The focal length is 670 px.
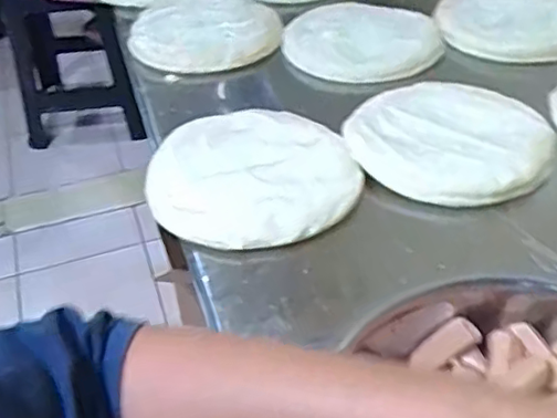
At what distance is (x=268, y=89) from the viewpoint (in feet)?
2.690

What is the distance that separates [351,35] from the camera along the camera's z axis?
33.16 inches

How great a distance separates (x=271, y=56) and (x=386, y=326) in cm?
48.1

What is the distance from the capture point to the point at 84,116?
2040 millimetres

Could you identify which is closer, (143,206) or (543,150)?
(543,150)

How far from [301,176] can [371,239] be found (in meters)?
0.093

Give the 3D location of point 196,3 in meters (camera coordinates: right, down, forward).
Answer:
(-0.119, -0.296, 0.967)

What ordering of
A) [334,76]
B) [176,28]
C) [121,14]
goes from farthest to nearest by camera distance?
[121,14], [176,28], [334,76]

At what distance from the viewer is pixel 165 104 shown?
86.2cm

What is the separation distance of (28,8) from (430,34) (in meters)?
1.584

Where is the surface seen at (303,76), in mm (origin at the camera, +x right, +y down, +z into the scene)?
(30, -159, 809)

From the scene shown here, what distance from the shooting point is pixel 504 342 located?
1.463 ft

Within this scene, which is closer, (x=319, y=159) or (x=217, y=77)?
(x=319, y=159)

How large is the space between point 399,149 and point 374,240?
0.120 m

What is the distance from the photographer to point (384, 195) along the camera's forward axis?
624 millimetres

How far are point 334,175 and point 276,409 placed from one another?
35.3 cm

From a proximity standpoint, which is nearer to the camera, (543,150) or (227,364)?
(227,364)

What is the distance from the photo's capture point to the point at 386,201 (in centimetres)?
61.9

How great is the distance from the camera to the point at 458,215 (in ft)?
2.010

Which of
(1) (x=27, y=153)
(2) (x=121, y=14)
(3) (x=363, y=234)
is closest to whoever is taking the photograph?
(3) (x=363, y=234)

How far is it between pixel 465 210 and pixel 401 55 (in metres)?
0.278

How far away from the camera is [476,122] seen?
26.47 inches

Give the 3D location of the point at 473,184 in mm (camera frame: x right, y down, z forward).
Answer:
(175, -22, 610)
